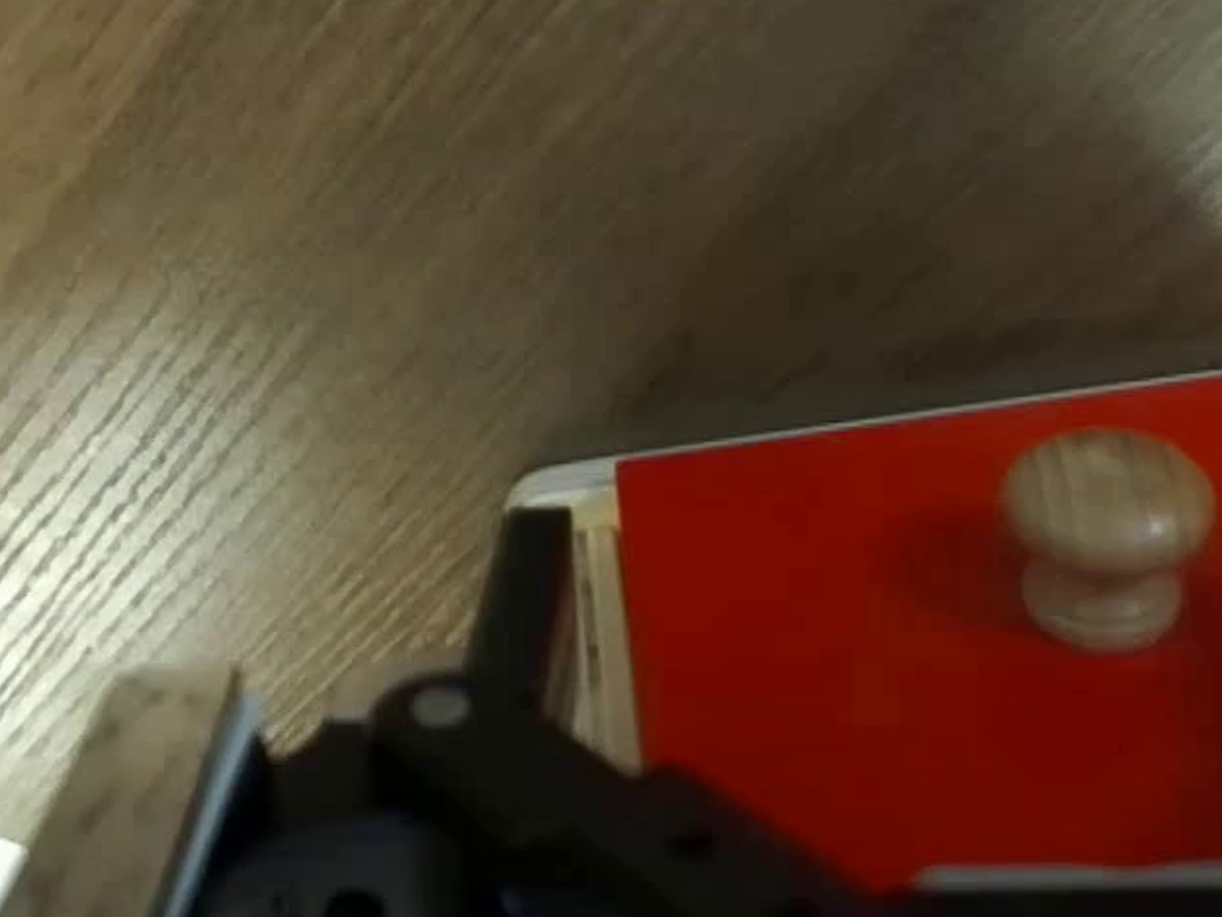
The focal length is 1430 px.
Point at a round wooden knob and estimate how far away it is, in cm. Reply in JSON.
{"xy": [1103, 526], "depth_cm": 15.5}
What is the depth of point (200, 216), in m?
0.196
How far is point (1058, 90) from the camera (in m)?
0.196
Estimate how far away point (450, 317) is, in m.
0.207
